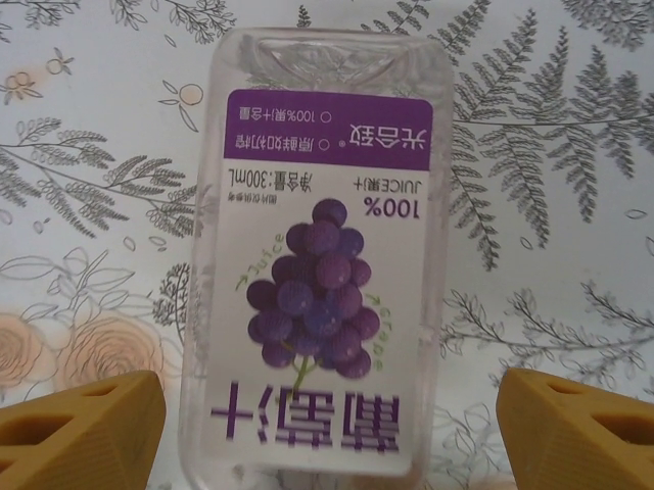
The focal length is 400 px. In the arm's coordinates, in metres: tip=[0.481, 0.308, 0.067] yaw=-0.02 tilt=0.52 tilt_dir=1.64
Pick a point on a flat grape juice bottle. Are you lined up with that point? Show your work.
Flat grape juice bottle: pixel (318, 265)
Where the gripper would land: (331, 384)
Gap right in the image ~ -0.003 m
Gap up in the image ~ 0.029 m
Image right, in the arm's axes = (cos(yaw), sin(yaw)) = (cos(-0.02), sin(-0.02)) = (1.000, -0.020)
Image up, in the arm's axes = (-sin(yaw), cos(yaw)) = (0.020, 1.000)
Move = gap right * image right + gap up * image up = -0.003 * (1.000, -0.020) + 0.029 * (0.020, 1.000) = (-0.002, 0.029) m
Goal = tip + move = (0.481, 0.308) + (-0.002, 0.029) = (0.479, 0.337) m
Length of the move = sqrt((-0.002)**2 + 0.029**2) = 0.029 m
Lined up (within 0.02 m)? 0.029 >= 0.02, so no
